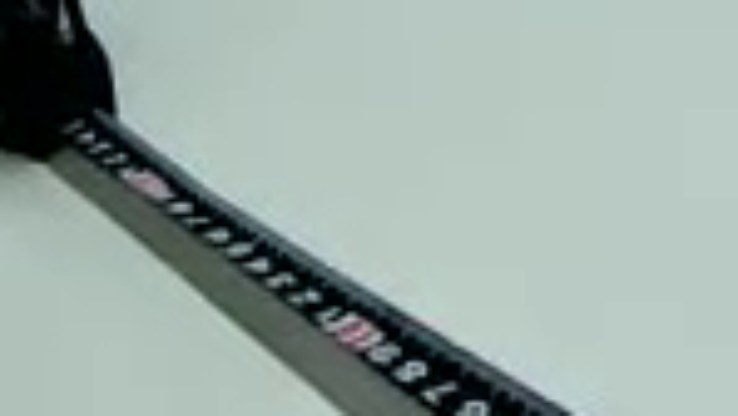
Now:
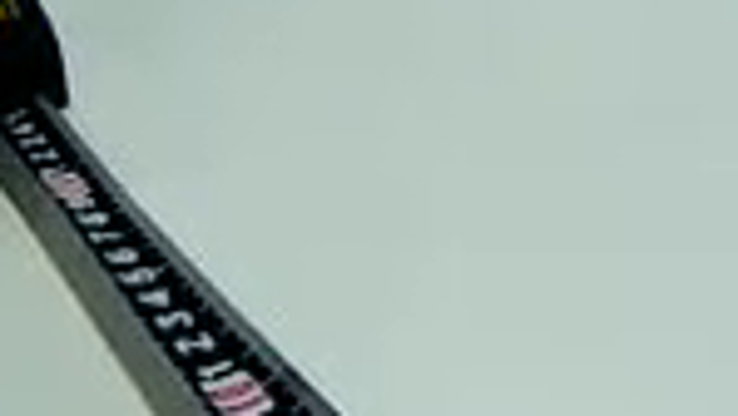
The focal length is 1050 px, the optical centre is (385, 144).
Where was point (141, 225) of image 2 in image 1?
[223, 210]
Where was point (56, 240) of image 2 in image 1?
[147, 227]
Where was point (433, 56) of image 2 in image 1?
[435, 57]
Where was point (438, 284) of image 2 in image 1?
[484, 236]
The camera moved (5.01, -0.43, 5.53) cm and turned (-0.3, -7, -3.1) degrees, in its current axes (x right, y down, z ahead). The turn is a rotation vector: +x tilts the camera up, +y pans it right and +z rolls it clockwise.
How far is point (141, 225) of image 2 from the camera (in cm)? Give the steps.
In image 1: (223, 210)
Lens distortion: small
With the camera's turn undone = (223, 210) rotated by (0.3, 7, 3.1) degrees = (349, 198)
Parallax in x = 349 - 141 = 208 px
Pixels from centre = 349 - 385 = -36 px
Depth = (focal length * move right - pixels from centre * move ahead) / parallax = (1050 * 5.01 - (-36) * 5.53) / 208 = (5260.5 - (-199.08)) / 208 = 5459.58 / 208 = 26.2 cm
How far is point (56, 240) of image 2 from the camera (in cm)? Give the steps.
In image 1: (147, 227)
Lens distortion: too large to triangulate
Depth by eye ≈ 26.0 cm
